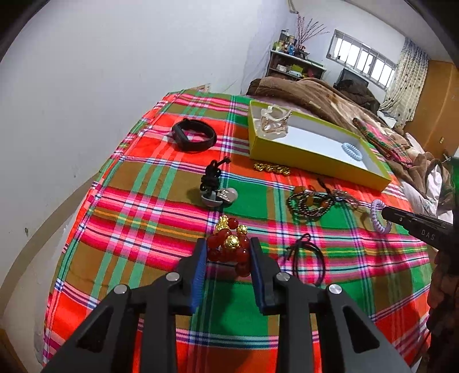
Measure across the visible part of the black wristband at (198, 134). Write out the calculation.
Actual size ≈ 5.8 cm
Opposite edges: (172, 134), (216, 134)
Size in pixels = 216 - 172 = 44 px
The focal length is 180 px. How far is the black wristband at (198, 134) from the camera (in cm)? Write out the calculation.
Depth = focal length · actual size / size in pixels = 180 · 5.8 / 44 = 23.7 cm
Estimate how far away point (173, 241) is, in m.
0.14
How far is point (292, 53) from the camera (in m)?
1.57
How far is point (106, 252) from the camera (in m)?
0.12
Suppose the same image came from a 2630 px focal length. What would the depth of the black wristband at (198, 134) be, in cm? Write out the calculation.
Depth = focal length · actual size / size in pixels = 2630 · 5.8 / 44 = 346.7 cm
